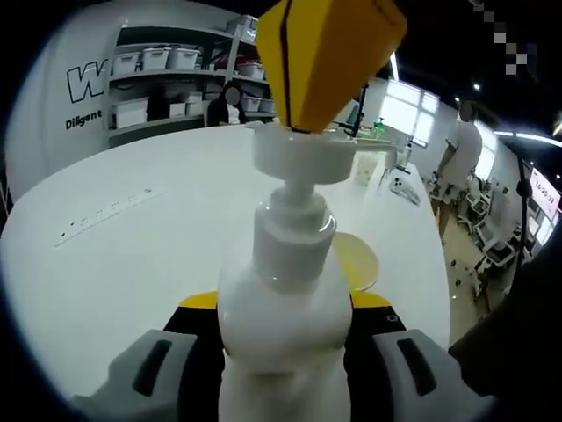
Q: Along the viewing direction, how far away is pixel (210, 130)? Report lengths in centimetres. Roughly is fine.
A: about 69 cm
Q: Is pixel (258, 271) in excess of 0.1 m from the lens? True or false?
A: false
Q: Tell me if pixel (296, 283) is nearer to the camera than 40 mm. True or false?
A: false
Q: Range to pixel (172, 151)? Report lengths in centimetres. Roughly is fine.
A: about 47 cm
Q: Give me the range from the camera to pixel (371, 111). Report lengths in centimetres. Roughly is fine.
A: about 445 cm
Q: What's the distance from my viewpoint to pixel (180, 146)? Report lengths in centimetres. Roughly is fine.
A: about 51 cm
